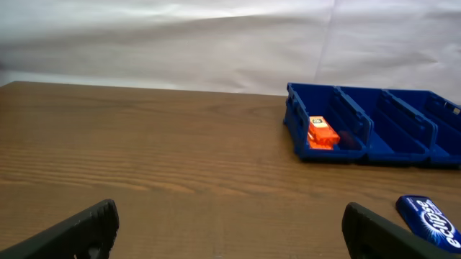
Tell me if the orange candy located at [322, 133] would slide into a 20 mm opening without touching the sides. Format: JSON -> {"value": false}
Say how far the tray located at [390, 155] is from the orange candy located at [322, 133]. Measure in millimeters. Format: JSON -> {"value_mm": 109}
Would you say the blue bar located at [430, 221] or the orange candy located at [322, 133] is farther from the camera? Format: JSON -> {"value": "orange candy"}
